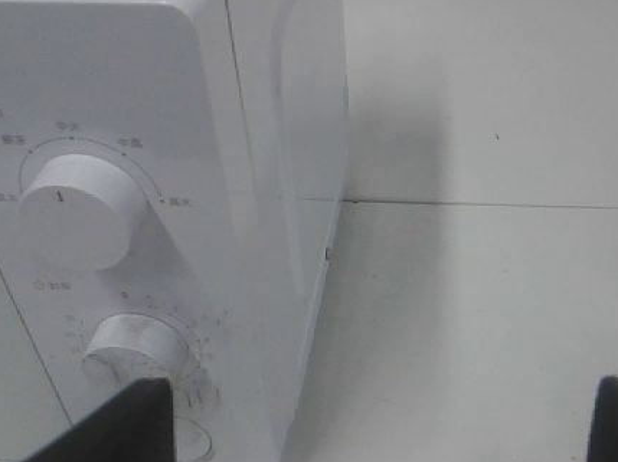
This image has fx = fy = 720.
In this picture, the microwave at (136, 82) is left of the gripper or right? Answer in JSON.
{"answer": "left"}
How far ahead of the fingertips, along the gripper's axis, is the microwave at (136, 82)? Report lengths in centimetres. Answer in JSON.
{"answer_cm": 12.3}
